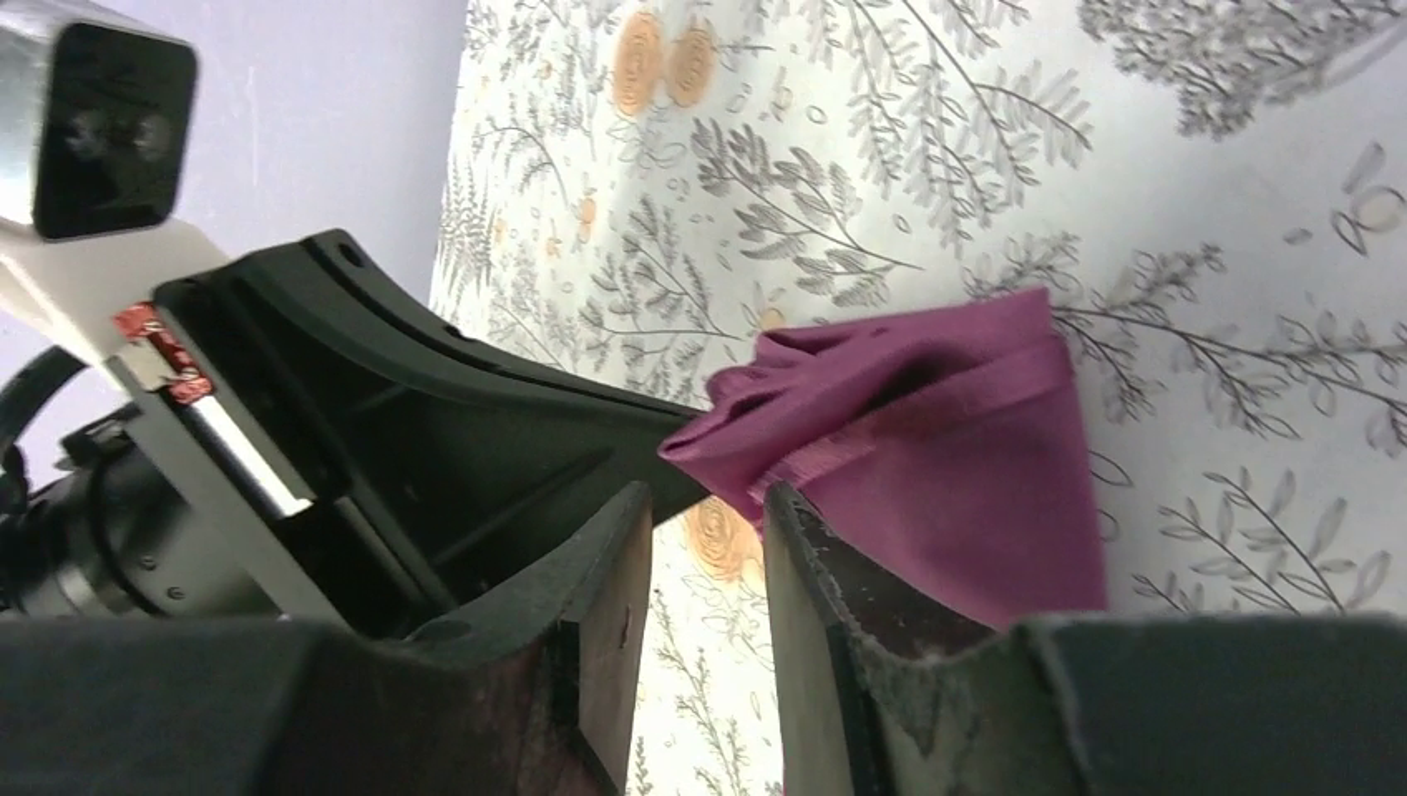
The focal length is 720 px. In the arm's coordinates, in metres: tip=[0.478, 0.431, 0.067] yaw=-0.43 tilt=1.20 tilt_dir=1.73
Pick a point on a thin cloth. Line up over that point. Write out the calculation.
Thin cloth: pixel (906, 413)
Where the gripper would land: (893, 479)
Gap right in the picture ~ 0.029 m
Gap up in the picture ~ 0.016 m
Picture right, in the arm's axes = (cos(yaw), sin(yaw)) = (cos(-0.43), sin(-0.43)) = (0.909, -0.417)
Picture up, in the arm's axes = (-sin(yaw), cos(yaw)) = (0.417, 0.909)
Move = gap right * picture right + gap up * picture up = 0.029 * (0.909, -0.417) + 0.016 * (0.417, 0.909) = (0.033, 0.002) m
Target = tip + move = (0.478, 0.431) + (0.033, 0.002) = (0.511, 0.433) m
Length of the move = sqrt(0.033**2 + 0.002**2) = 0.033 m
Lined up already (within 0.02 m)? 0.033 >= 0.02, so no
